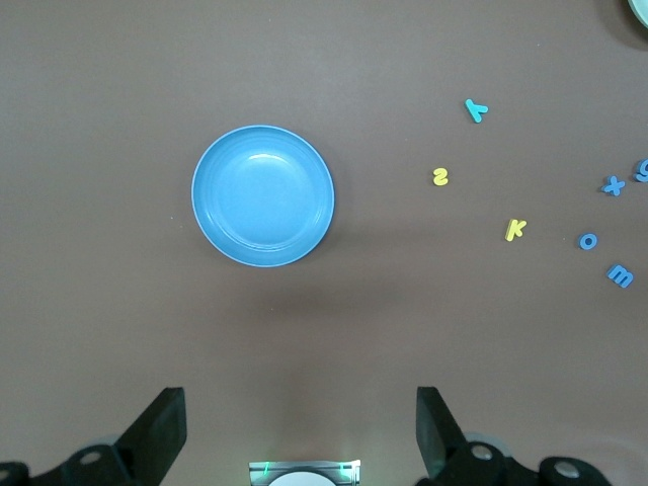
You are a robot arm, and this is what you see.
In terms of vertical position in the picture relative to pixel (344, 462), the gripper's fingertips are further up.
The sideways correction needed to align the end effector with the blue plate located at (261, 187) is 83 millimeters left.
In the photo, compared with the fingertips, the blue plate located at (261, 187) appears higher.
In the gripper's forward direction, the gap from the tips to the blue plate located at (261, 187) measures 405 millimeters.
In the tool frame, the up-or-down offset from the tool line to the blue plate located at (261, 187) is 112 millimeters up.
